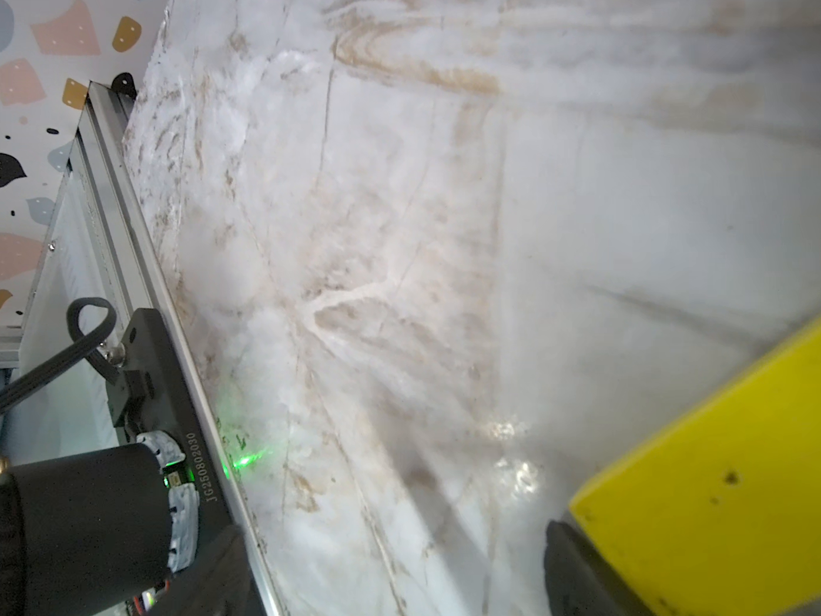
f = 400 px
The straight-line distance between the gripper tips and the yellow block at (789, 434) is 3.1 inches.
